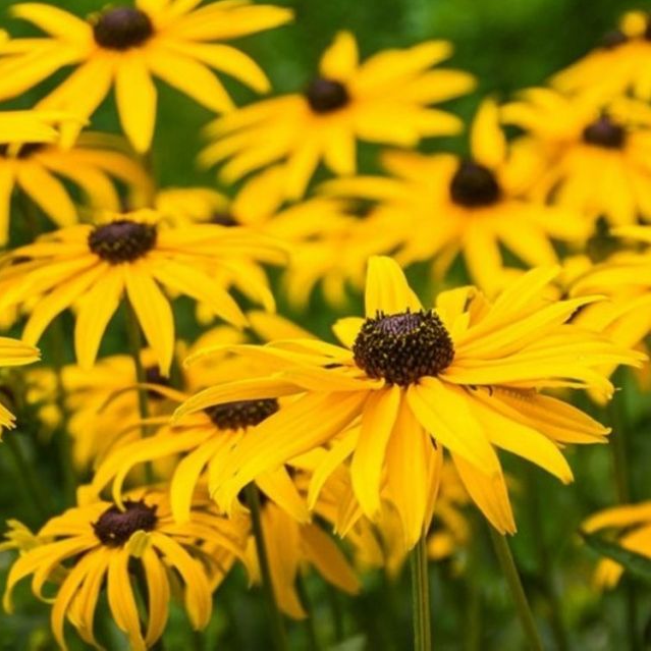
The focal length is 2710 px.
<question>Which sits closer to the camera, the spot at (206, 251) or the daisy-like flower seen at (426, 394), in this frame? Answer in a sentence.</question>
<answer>The spot at (206, 251) and the daisy-like flower seen at (426, 394) differ in depth, and the closer of them is the daisy-like flower seen at (426, 394).</answer>
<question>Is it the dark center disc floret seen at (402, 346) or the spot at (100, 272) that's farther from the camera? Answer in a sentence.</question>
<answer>When the dark center disc floret seen at (402, 346) and the spot at (100, 272) are compared by camera distance, the farther is the spot at (100, 272).</answer>
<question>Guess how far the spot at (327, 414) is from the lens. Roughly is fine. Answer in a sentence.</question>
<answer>Seen from the camera, the spot at (327, 414) lies at a depth of 40 centimeters.</answer>
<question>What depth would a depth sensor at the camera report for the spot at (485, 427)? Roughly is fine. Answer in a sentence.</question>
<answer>The distance between the lens and the spot at (485, 427) is 40 centimeters.</answer>
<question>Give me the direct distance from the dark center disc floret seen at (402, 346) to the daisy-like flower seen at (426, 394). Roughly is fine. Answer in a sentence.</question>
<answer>The distance separating the dark center disc floret seen at (402, 346) and the daisy-like flower seen at (426, 394) is roughly 1 centimeter.</answer>
